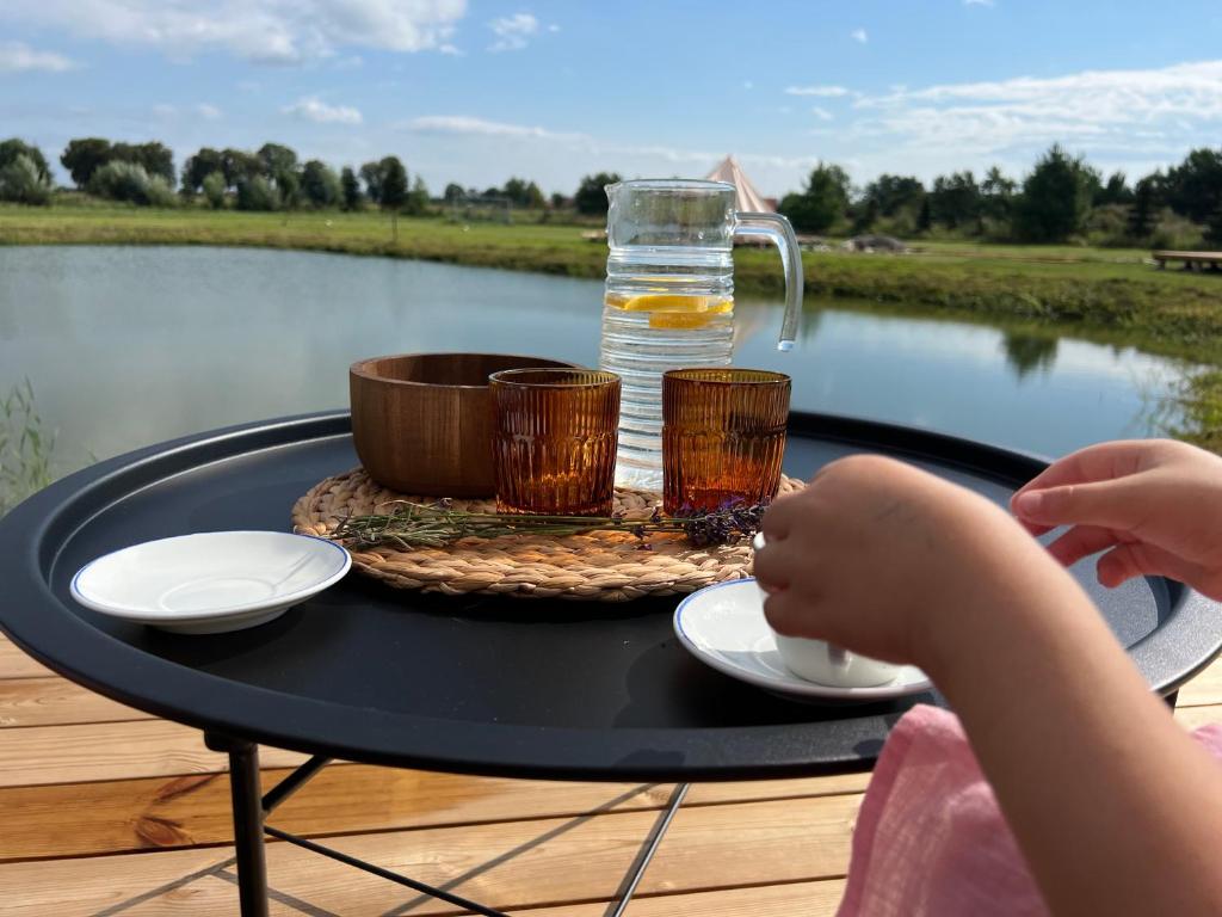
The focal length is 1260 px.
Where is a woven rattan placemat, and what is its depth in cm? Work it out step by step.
Pixel: (528, 553)
Opposite edges: (294, 527), (748, 574)
Apparent span = √((748 - 294)² + (574 - 527)²) = 456 px
Physical span ≈ 28.6 cm
Distance = focal length · physical span / apparent span = 1260 · 28.6 / 456 = 79.0 cm
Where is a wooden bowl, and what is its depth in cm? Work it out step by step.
Pixel: (429, 419)
Opposite edges: (356, 444), (573, 363)
Apparent span = √((573 - 356)² + (444 - 363)²) = 232 px
Physical span ≈ 16.2 cm
Distance = focal length · physical span / apparent span = 1260 · 16.2 / 232 = 88.0 cm
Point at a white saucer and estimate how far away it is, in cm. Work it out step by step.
Pixel: (209, 578)
Opposite edges: (72, 594), (351, 564)
Apparent span = √((351 - 72)² + (594 - 564)²) = 281 px
Physical span ≈ 16.6 cm
Distance = focal length · physical span / apparent span = 1260 · 16.6 / 281 = 74.4 cm
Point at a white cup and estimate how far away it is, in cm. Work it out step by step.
Pixel: (827, 658)
Opposite edges: (760, 608), (877, 685)
Apparent span = √((877 - 760)² + (685 - 608)²) = 140 px
Physical span ≈ 7.1 cm
Distance = focal length · physical span / apparent span = 1260 · 7.1 / 140 = 63.9 cm
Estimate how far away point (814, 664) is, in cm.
63.7
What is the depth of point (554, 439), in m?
0.82
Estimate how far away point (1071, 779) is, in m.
0.46
